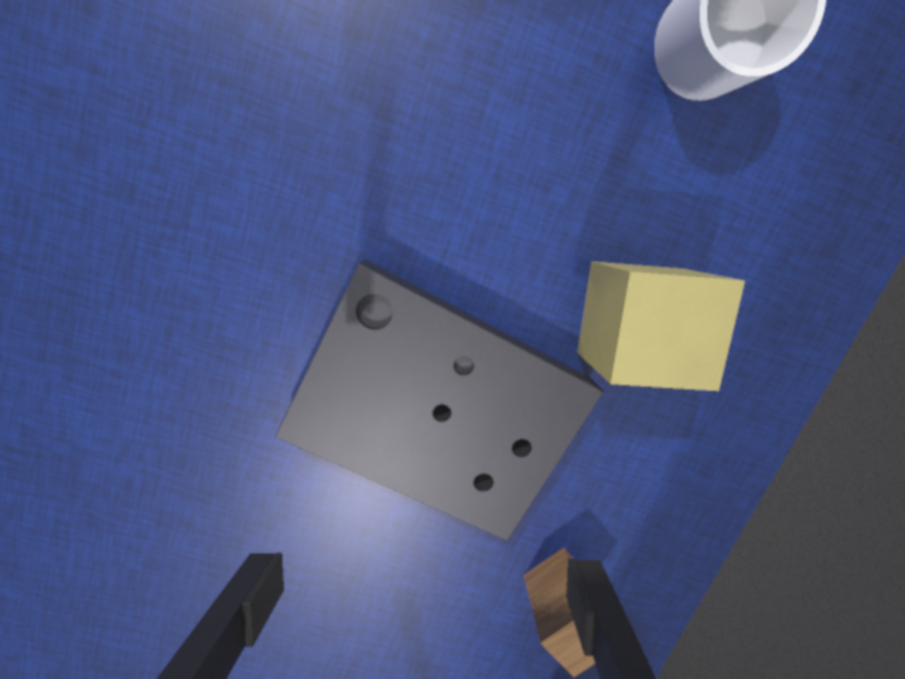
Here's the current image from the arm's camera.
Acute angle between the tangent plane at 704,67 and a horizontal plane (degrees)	90°
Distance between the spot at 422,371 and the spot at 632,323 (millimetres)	91 mm
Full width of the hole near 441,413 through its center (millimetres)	9 mm
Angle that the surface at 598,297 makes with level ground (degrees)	90°
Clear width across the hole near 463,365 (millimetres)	9 mm
